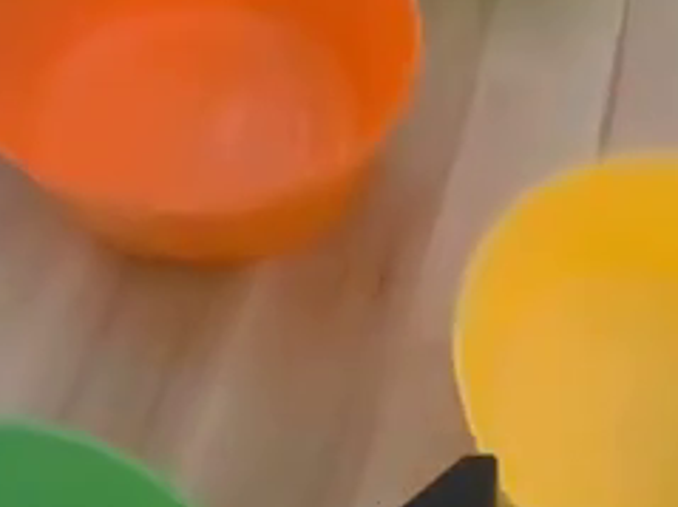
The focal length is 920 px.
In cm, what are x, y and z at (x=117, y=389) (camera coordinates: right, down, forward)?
(-5.7, 3.6, 25.5)

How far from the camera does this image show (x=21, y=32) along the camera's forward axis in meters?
0.289

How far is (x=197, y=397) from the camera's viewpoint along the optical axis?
254 millimetres

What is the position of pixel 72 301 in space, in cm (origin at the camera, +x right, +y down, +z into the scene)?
(-7.1, 1.4, 26.8)

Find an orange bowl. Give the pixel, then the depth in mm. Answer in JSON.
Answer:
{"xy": [177, 80], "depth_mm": 304}

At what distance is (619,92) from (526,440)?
0.451ft

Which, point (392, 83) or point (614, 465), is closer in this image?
point (614, 465)

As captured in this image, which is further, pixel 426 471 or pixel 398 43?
pixel 398 43

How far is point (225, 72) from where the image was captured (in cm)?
30.6

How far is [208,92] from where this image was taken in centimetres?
30.2

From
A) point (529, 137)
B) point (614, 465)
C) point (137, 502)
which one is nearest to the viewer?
point (137, 502)

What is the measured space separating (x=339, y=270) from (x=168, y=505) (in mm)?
97

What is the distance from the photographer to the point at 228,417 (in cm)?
25.1

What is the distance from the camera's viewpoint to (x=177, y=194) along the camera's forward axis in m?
0.281

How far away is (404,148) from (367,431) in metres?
0.096

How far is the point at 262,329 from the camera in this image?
0.264 m

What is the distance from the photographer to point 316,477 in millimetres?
242

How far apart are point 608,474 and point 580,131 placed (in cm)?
12.2
